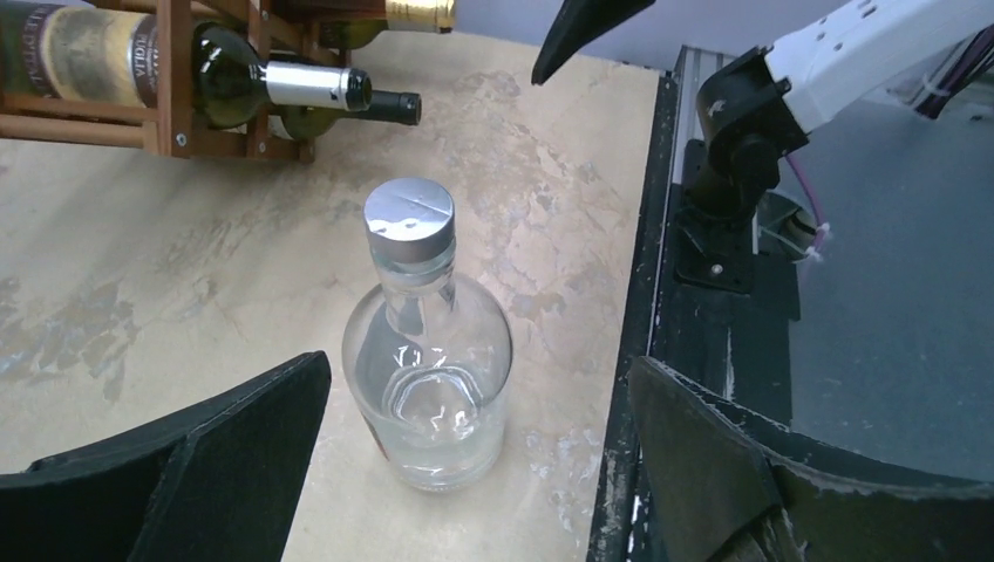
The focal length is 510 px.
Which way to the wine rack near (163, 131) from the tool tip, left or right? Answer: left
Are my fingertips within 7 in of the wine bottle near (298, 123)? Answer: no
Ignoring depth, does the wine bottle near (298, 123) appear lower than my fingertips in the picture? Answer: no
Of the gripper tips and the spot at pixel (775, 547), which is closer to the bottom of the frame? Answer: the spot at pixel (775, 547)
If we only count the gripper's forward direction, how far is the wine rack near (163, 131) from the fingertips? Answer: 7.6 in
